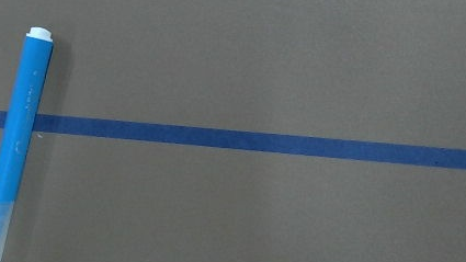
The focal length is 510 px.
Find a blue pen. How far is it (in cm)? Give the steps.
Location: (14, 143)
Edges: (0, 143), (27, 150)
Apparent span = sqrt((27 - 0)^2 + (150 - 143)^2) = 28 px
Actual span ≈ 1.5 cm
Depth = focal length * actual span / apparent span = 510 * 1.5 / 28 = 27.3 cm
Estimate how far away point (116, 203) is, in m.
0.281
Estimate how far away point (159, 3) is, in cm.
28.3
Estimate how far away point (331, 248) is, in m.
0.265
